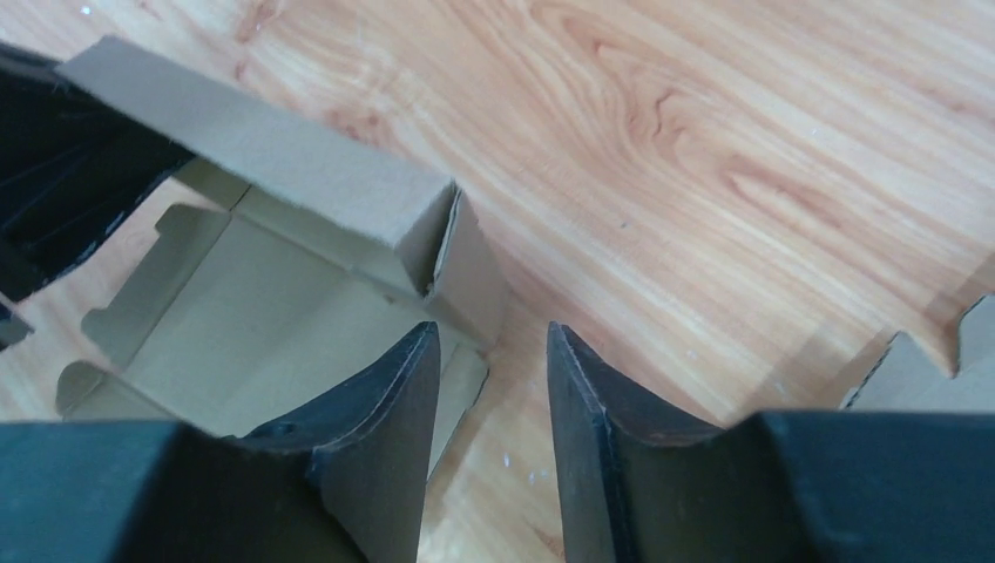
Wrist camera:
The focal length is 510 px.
From the fingertips, the distance to the box at (281, 284) comes to 107 mm.
The TCP must translate sideways to align with the cardboard at (906, 384), by 153 mm right.
